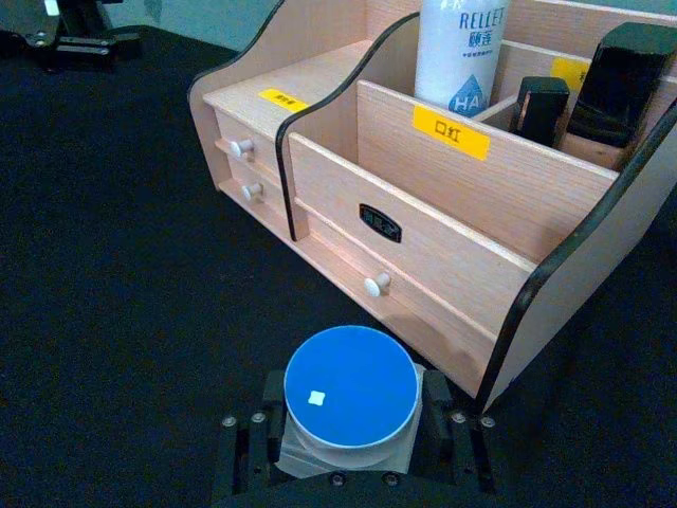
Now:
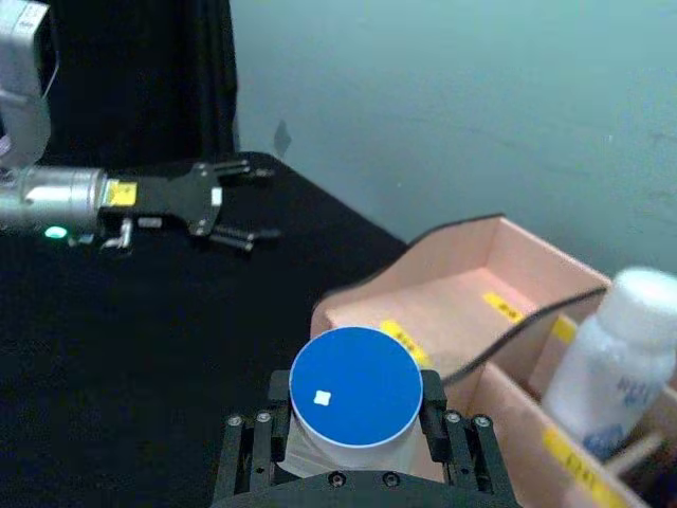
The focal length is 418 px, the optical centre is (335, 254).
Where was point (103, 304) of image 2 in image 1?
out of view
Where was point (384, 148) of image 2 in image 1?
out of view
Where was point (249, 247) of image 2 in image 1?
[104, 51]
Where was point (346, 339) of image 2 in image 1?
moved
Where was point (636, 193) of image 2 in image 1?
out of view
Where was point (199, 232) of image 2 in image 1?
[40, 43]
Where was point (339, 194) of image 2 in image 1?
[225, 41]
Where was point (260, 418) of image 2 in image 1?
on the gripper
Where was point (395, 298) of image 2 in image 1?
[273, 74]
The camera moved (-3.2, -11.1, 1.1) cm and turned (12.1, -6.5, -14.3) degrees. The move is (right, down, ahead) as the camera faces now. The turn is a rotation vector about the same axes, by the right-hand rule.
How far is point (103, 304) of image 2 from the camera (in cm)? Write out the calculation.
Same point in image 1: out of view, so can't triangulate
Estimated depth ≈ 43.9 cm
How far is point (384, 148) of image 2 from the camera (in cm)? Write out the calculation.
Same point in image 1: out of view, so can't triangulate
Estimated depth ≈ 58.7 cm
